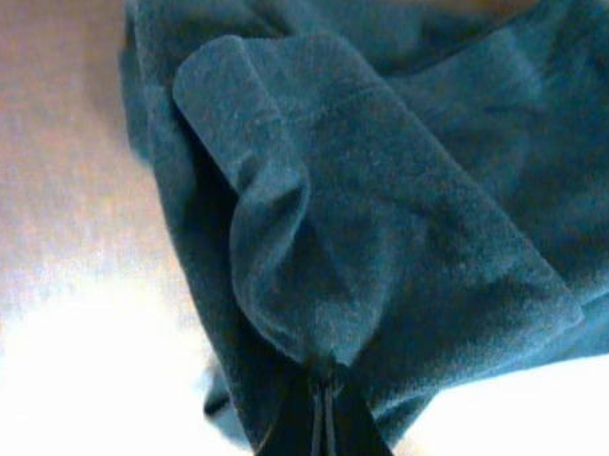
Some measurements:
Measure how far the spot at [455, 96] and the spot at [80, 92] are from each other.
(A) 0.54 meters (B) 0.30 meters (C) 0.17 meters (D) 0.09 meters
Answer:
(C)
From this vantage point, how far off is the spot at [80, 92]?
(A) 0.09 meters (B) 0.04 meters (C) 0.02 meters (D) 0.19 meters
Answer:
(D)
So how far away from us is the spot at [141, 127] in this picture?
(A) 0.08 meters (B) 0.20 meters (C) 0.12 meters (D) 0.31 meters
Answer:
(B)
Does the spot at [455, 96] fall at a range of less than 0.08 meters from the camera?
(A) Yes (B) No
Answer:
(B)
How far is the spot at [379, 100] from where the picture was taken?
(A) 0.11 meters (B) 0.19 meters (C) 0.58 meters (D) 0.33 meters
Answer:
(B)
